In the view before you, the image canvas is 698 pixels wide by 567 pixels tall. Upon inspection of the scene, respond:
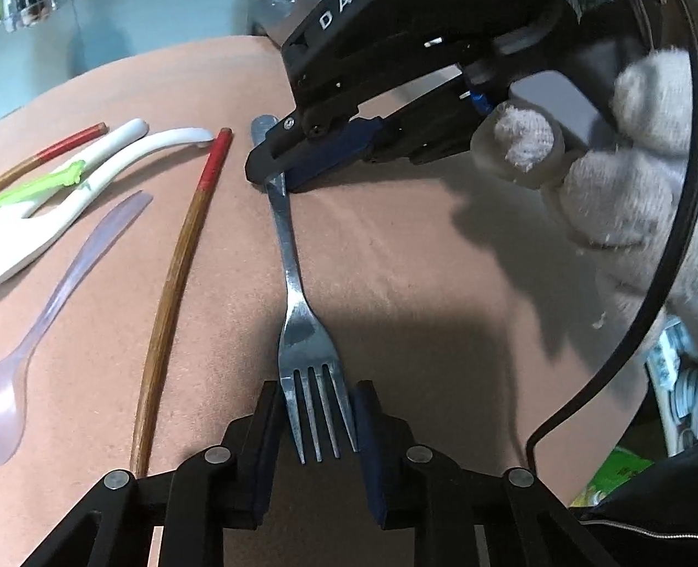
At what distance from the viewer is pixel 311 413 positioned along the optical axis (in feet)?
0.388

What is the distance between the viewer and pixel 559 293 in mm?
190

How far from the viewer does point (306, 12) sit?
187 mm

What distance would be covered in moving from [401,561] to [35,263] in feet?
0.697

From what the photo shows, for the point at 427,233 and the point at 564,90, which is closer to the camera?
the point at 564,90

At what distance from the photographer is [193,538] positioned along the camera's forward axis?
0.043 m

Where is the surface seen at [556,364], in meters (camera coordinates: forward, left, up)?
(0.167, -0.122, -0.045)

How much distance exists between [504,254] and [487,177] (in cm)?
5.9

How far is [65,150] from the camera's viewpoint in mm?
134

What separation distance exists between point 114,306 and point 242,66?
19.0 cm

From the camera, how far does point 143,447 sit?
3.77 inches

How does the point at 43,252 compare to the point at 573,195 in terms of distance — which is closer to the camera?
the point at 573,195

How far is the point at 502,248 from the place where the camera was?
0.185 m

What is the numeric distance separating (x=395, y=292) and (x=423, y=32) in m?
0.108

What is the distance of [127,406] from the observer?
10.1cm

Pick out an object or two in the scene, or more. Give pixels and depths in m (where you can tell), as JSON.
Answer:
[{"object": "translucent spoon", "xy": [33, 345], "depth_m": 0.095}, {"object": "green pick", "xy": [22, 194]}, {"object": "red-tipped chopstick", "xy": [176, 279], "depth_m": 0.124}]

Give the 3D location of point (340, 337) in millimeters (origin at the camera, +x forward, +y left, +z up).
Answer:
(136, 3, -22)

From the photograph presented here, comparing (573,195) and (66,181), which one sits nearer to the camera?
(573,195)
